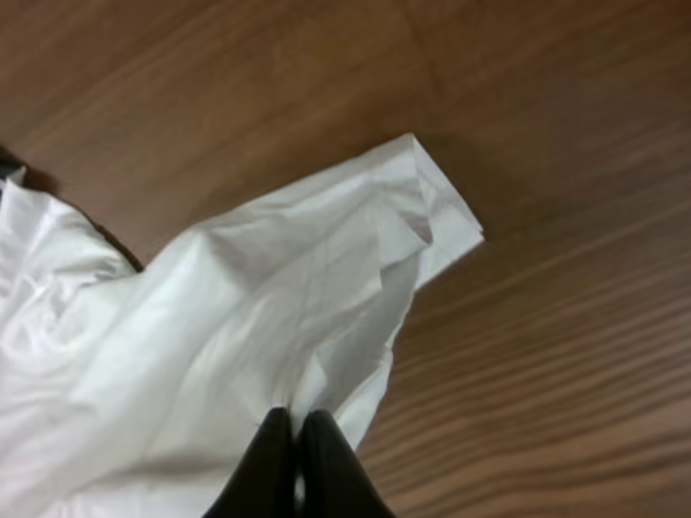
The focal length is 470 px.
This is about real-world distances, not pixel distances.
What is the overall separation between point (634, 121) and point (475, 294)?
14.0cm

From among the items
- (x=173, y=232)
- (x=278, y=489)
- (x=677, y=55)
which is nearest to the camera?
(x=278, y=489)

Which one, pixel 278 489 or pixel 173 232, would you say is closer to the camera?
pixel 278 489

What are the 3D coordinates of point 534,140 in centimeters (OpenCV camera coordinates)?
(11.9, -7.5, 30.4)

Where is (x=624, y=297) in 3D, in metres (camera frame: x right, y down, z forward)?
(0.168, 0.023, 0.297)

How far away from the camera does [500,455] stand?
0.31 metres

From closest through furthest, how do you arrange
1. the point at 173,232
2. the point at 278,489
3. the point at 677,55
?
1. the point at 278,489
2. the point at 677,55
3. the point at 173,232

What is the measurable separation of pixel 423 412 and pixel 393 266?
0.363 ft

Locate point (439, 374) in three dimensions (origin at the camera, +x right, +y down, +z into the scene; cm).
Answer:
(6.2, 7.7, 31.6)

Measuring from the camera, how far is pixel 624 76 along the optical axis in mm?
295

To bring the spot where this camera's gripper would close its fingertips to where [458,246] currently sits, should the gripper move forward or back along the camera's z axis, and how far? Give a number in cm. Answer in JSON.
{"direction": "forward", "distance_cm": 21.4}

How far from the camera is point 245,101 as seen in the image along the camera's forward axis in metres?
0.34

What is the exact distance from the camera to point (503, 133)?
307 mm

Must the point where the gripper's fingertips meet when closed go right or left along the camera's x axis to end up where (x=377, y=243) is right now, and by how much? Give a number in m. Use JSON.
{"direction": "right", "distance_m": 0.026}

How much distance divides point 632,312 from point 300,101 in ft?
0.83

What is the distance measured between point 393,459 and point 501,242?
16.3 cm

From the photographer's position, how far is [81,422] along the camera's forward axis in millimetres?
338

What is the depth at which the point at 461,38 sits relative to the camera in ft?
1.02

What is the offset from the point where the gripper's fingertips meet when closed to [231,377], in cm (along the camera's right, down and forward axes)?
(-7.1, 4.7, 22.2)

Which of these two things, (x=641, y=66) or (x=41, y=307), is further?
(x=41, y=307)

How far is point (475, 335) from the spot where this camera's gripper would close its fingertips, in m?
0.24

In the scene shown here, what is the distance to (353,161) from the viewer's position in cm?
28.8

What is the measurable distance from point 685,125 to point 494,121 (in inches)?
4.19

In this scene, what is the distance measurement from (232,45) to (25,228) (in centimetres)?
22.4

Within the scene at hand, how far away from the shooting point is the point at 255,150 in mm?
337

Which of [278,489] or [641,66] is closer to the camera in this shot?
[278,489]

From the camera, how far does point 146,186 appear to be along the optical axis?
0.35m
